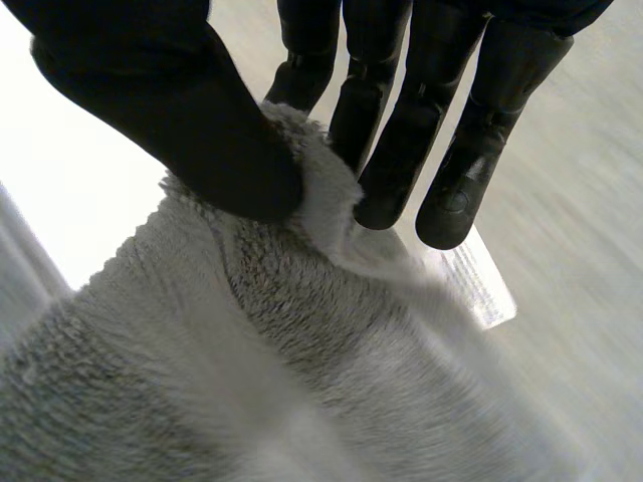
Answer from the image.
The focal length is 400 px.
the point at (267, 55) compared to the point at (612, 83), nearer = point at (612, 83)
the point at (500, 326) distance from lens (meters) = 0.517
estimated 3D distance, the point at (500, 326) to the point at (569, 363) (meters) = 0.087
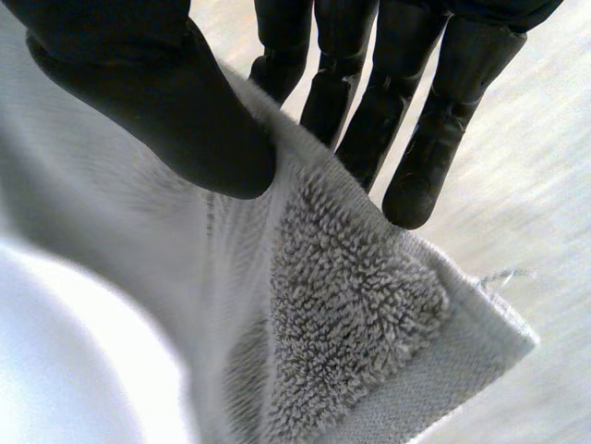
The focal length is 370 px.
the point at (487, 155) distance from lens (meters) = 0.564
estimated 3D distance, the point at (552, 352) to the point at (569, 280) (meters) = 0.100
